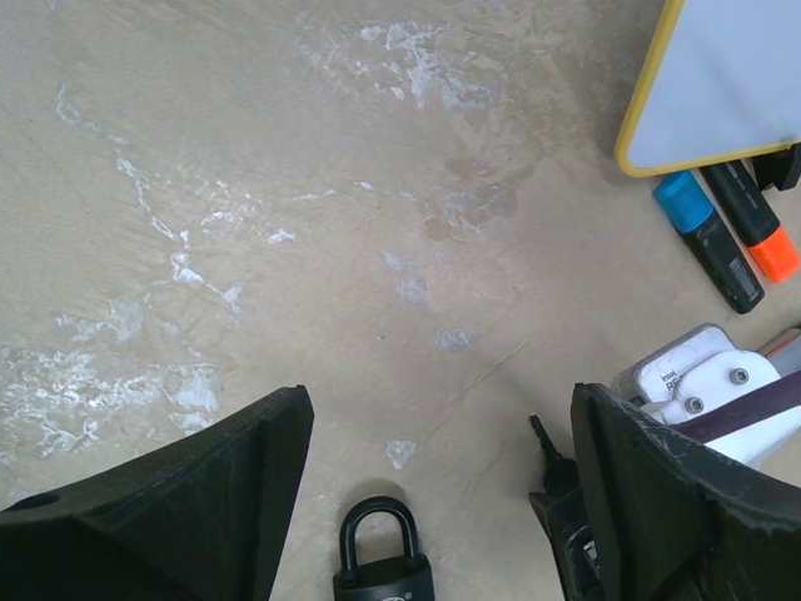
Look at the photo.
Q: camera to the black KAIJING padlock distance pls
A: around 28.5 centimetres
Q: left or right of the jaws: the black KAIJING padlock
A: left
